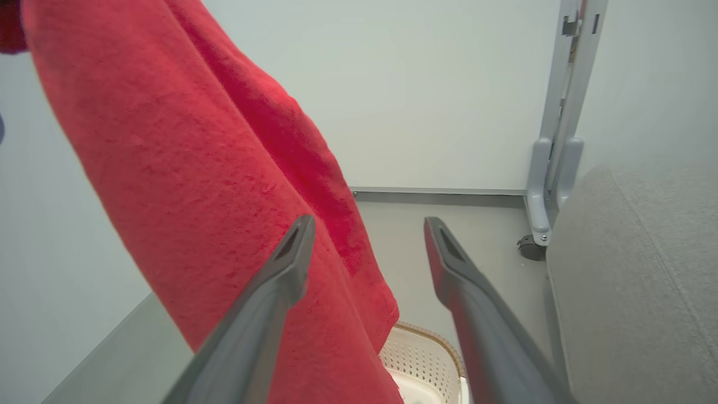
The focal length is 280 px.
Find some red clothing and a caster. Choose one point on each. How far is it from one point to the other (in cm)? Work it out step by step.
Red clothing: at (208, 160), depth ≈ 11.0 cm
Caster: at (532, 250), depth ≈ 66.5 cm
Offset across the image ≈ 50.4 cm
Depth offset = 66.5 - 11.0 = 55.5 cm
Total distance = √(offset across the image² + depth offset²) = √(50.4² + 55.5²) = 75.0 cm
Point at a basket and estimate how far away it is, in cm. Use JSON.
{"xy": [419, 358], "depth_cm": 46.6}
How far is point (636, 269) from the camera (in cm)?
28.4
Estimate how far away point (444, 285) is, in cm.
8.4
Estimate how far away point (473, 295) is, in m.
0.072
